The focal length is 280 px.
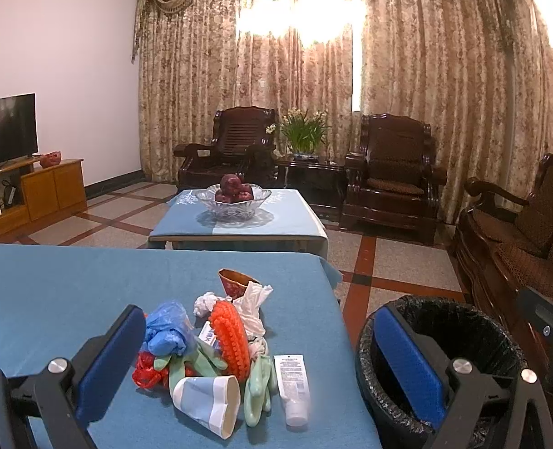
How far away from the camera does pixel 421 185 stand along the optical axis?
7.273 ft

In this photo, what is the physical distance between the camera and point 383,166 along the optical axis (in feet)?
8.099

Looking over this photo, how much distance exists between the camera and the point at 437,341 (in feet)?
1.619

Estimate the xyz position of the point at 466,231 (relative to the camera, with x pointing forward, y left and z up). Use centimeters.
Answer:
(154.7, -127.0, -3.7)

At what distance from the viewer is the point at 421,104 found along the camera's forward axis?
2.370 m

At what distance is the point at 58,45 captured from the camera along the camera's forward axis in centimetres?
201.6

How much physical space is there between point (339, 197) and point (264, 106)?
4.610 feet

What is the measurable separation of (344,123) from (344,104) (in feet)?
0.671

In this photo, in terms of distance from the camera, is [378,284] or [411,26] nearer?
[378,284]

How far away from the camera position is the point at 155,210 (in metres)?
2.627

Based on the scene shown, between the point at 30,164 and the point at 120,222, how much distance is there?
1306 mm

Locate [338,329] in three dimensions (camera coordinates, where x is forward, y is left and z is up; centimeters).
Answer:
(47.5, -11.5, -19.1)

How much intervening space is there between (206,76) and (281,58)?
101.1 centimetres

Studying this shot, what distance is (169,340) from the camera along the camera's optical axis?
0.327 m

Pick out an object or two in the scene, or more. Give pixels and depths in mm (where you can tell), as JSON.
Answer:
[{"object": "orange foam net", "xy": [231, 335]}, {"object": "brown cup", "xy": [234, 281], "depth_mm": 487}, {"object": "TV cabinet", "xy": [0, 202]}, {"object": "bin", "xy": [474, 331], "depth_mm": 440}, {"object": "blue plastic bag", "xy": [167, 329], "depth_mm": 341}, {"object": "paper cup", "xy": [209, 401], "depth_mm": 275}]

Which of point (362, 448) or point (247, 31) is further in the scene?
point (247, 31)

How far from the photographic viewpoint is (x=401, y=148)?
2416mm

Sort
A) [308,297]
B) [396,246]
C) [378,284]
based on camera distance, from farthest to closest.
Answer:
[396,246] → [378,284] → [308,297]
